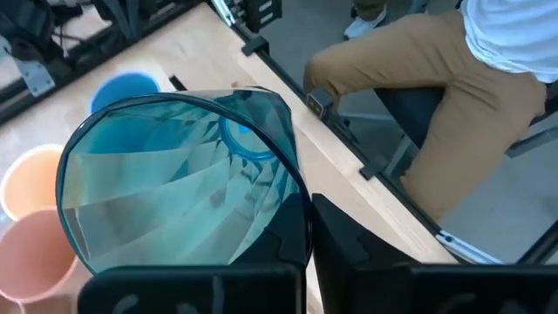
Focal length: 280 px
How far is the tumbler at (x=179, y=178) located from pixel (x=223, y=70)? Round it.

53 centimetres

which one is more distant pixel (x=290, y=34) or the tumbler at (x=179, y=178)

Pixel (x=290, y=34)

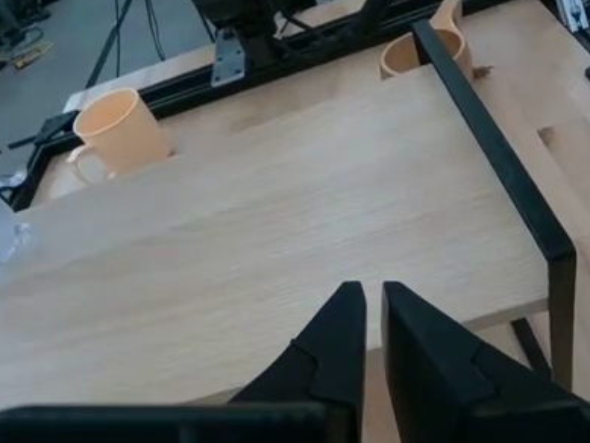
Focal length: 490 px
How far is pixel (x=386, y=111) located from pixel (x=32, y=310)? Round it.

26 centimetres

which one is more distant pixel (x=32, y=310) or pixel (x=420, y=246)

Pixel (x=32, y=310)

